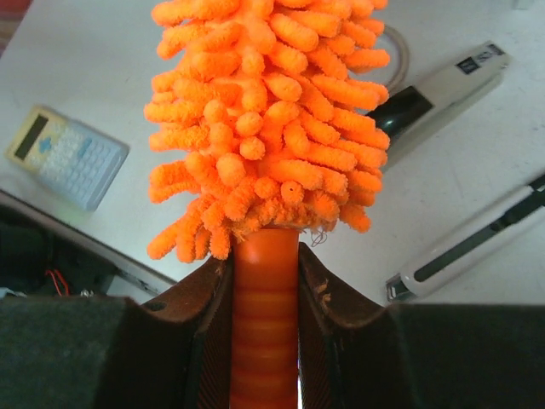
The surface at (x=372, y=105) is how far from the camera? 0.121 m or so.
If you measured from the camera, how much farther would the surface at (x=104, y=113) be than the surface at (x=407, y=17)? 0.078 m behind.
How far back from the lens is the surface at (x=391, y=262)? 0.279 m or so.
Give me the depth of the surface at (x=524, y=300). It's 0.247 m away.
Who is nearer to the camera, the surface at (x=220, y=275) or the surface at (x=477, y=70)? The closer one is the surface at (x=220, y=275).
